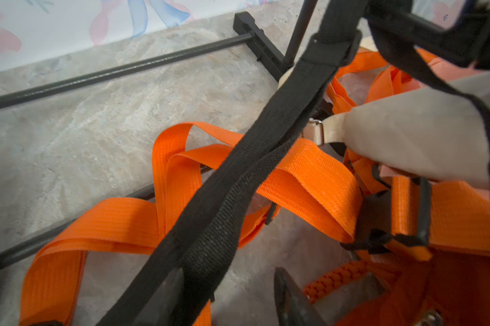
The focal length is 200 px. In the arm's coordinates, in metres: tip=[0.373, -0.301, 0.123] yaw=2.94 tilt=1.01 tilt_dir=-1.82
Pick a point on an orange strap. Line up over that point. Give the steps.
Orange strap: pixel (311, 184)
Where the gripper would land: (229, 274)
Offset right in the picture: about 0.059 m
Offset up in the picture: about 0.055 m
Picture right, in the arm's axes = (cos(yaw), sin(yaw)) = (cos(2.94), sin(2.94)) = (-0.980, 0.200)
Picture up, in the arm's axes = (-sin(yaw), cos(yaw)) = (-0.200, -0.980)
Move = offset right * picture right + offset up * picture up = 0.059 * (-0.980, 0.200) + 0.055 * (-0.200, -0.980) = (-0.069, -0.042) m
New position = tip + move = (0.373, -0.301) + (-0.069, -0.042) = (0.304, -0.343) m
Length of the move = sqrt((-0.069)^2 + (-0.042)^2) = 0.081 m
Lined up before the move (within 0.02 m)? 0.081 >= 0.02, so no
